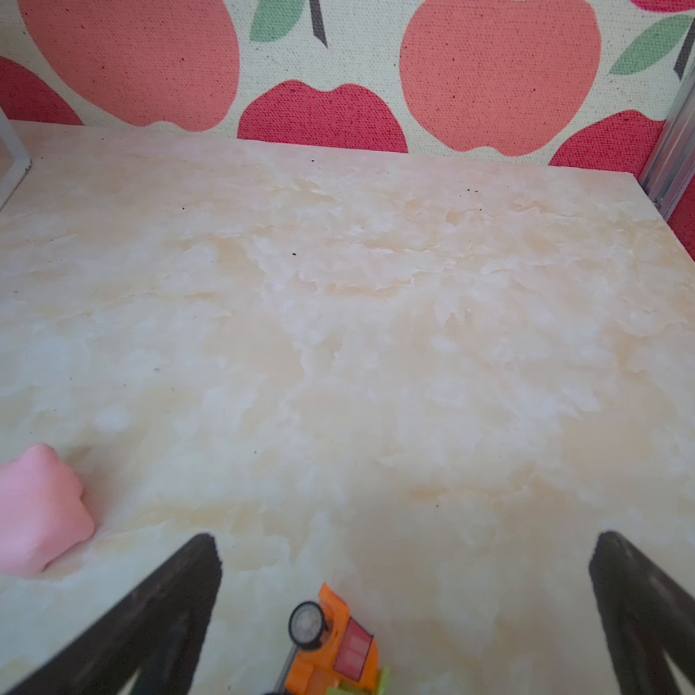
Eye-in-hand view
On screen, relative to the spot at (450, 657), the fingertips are higher.
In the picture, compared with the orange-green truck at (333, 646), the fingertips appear higher.
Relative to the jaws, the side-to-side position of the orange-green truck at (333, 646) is 0.8 in to the left.
